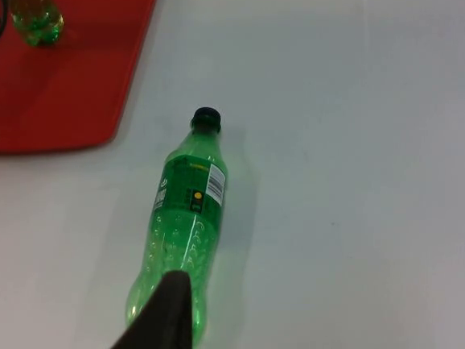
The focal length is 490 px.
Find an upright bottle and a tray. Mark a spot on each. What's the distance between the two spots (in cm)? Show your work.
Upright bottle: at (34, 18), depth ≈ 62.5 cm
Tray: at (45, 92), depth ≈ 59.5 cm
Offset in the image plane ≈ 10.0 cm
Depth offset = 62.5 − 59.5 = 3.0 cm
Straight-line distance = √(offset in the image plane² + depth offset²) = √(10.0² + 3.0²) = 10.4 cm
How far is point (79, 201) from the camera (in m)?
0.490
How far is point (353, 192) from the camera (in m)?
0.479
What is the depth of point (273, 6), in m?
0.692
